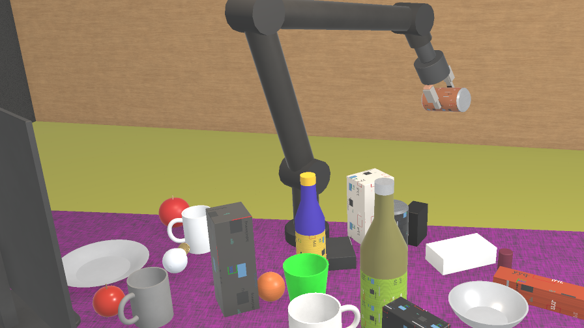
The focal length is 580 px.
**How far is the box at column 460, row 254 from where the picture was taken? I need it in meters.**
1.18

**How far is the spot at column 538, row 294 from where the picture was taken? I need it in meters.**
1.06

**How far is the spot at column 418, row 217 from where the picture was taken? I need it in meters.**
1.28

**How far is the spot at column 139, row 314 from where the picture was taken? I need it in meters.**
1.06

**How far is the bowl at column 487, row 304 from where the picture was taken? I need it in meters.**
1.07

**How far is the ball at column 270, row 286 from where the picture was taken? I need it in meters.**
1.10

